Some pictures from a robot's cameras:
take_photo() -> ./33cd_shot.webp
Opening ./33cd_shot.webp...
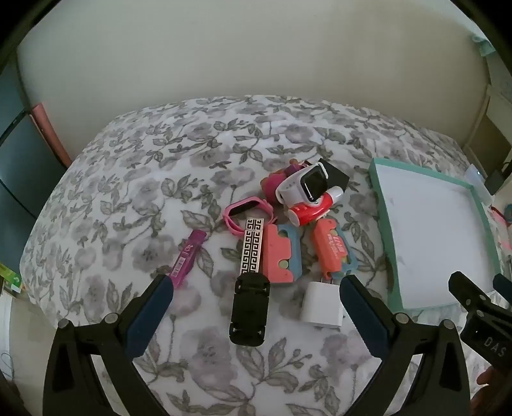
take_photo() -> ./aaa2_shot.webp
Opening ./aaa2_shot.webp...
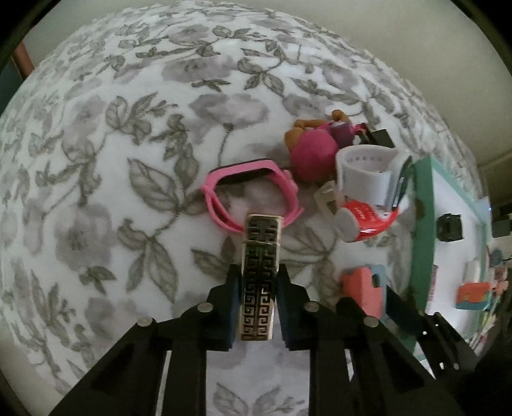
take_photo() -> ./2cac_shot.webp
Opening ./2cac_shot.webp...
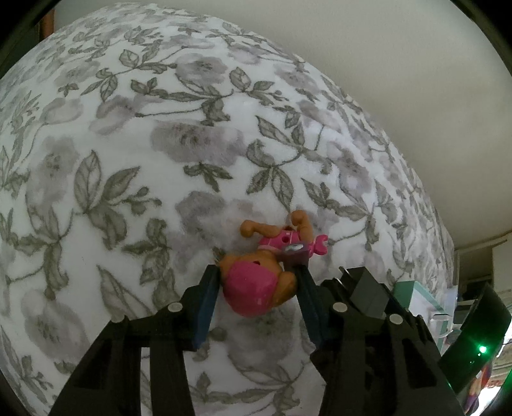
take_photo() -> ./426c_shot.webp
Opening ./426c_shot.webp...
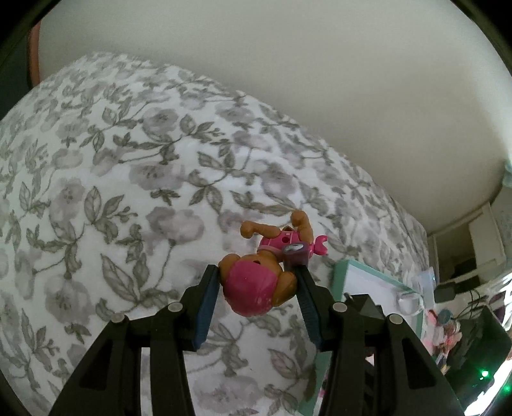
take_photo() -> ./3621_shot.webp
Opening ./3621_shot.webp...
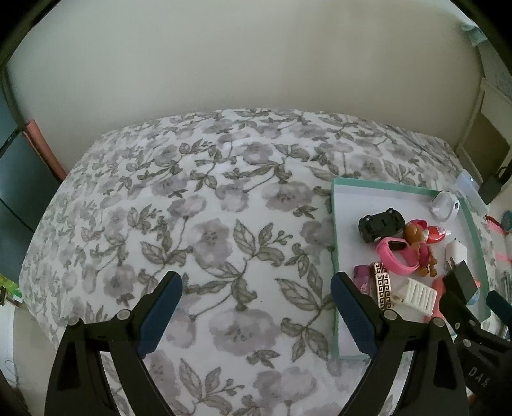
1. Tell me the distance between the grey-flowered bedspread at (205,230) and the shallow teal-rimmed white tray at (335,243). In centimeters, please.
17cm
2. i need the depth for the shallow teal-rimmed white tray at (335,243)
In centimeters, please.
22cm
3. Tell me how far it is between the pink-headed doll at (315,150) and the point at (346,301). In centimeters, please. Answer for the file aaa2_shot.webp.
11cm
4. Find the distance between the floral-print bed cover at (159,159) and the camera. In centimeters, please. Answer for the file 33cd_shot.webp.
36cm
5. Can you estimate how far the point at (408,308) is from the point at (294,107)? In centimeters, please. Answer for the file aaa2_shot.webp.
20cm
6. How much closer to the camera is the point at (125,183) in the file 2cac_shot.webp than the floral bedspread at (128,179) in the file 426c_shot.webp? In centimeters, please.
9cm
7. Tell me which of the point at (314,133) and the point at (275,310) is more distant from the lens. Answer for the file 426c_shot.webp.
The point at (314,133)
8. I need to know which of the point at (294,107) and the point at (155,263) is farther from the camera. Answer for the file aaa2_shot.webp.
The point at (294,107)
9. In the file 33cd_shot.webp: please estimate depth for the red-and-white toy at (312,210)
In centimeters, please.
21cm
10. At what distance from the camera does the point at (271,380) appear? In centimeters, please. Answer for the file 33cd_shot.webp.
14cm
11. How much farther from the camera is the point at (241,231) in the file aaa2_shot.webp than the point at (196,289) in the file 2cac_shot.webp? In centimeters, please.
3cm
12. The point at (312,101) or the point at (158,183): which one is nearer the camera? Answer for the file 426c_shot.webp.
The point at (158,183)
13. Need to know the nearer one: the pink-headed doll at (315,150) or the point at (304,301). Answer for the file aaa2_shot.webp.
The point at (304,301)
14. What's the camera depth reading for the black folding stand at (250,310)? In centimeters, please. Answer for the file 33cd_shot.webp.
17cm
